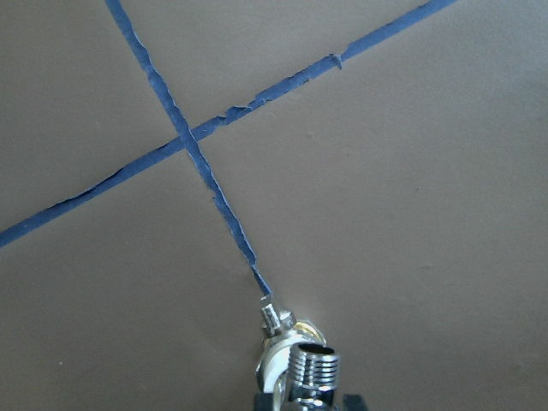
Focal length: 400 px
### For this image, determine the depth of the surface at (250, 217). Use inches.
It's 11.4 inches away.

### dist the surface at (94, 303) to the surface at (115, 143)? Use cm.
Somewhere around 11.9 centimetres.

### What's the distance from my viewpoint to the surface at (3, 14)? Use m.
It's 0.305 metres away.

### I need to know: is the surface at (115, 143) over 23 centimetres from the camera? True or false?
True.

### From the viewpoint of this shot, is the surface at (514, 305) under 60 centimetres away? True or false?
True.

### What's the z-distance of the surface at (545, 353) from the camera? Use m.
Depth: 0.279 metres.

